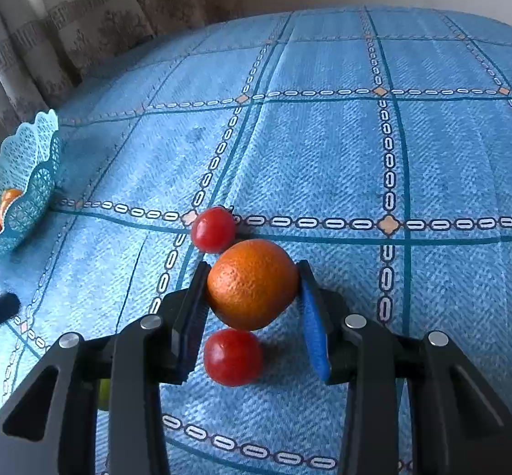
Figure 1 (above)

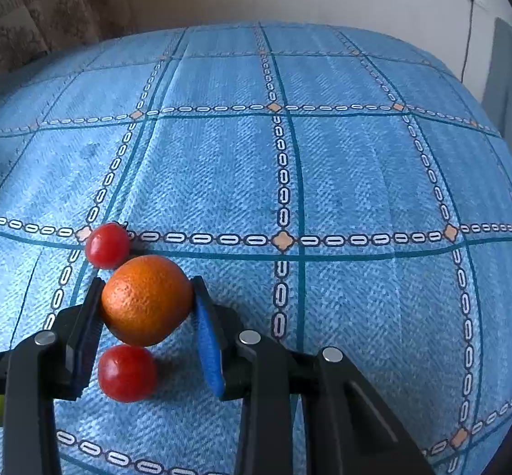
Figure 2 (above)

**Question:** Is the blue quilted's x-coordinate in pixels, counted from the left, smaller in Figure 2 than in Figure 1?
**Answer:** yes

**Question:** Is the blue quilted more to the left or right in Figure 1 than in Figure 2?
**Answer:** right

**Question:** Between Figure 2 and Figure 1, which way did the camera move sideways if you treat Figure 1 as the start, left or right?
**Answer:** right

